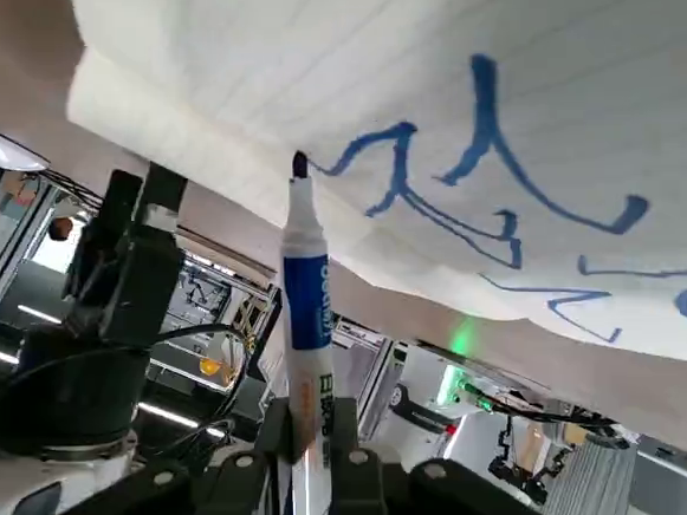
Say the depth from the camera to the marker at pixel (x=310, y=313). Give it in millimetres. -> Around 128 mm
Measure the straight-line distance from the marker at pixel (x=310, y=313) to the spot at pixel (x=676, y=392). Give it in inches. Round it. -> Around 10 in
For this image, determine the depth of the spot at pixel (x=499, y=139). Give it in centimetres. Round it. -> Around 9 cm
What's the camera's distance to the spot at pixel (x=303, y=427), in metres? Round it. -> Around 0.13 m
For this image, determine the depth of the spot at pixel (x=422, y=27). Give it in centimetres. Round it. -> Around 7 cm
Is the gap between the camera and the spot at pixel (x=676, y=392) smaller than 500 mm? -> Yes
